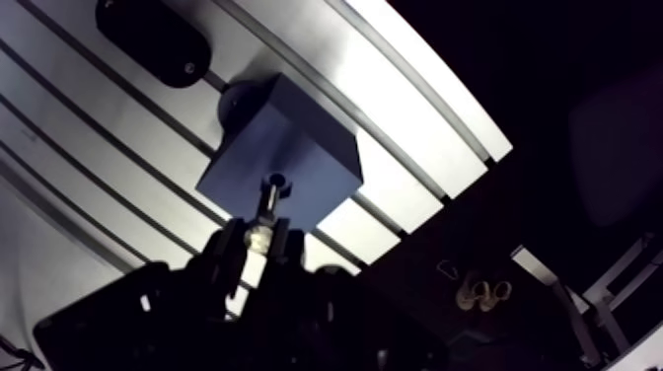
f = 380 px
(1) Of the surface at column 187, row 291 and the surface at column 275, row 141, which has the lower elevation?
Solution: the surface at column 275, row 141
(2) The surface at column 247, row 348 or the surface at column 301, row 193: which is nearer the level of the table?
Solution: the surface at column 301, row 193
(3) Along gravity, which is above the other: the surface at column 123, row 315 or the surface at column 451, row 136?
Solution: the surface at column 123, row 315
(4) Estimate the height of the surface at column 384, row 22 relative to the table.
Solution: about 0.00 m
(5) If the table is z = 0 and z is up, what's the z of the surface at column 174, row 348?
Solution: about 0.21 m
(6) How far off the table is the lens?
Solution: about 0.26 m
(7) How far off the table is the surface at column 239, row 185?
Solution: about 0.07 m
